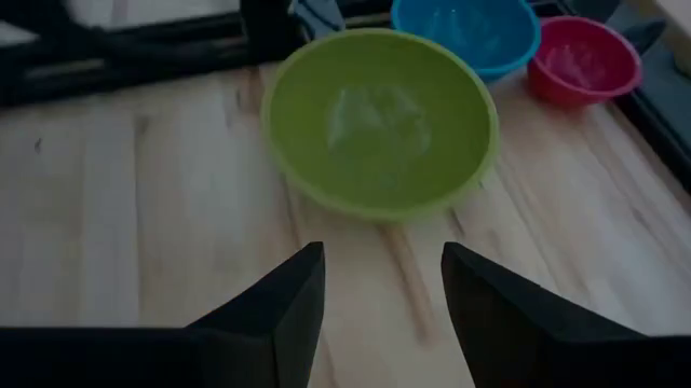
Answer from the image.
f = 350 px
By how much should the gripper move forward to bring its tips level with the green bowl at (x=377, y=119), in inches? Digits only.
9.9

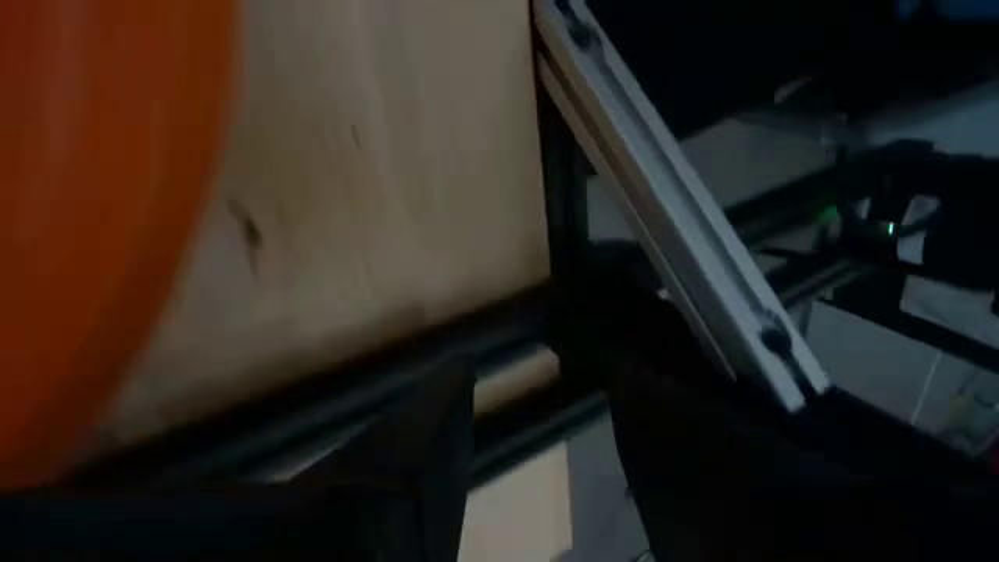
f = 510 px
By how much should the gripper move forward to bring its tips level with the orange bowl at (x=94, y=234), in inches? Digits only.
1.5

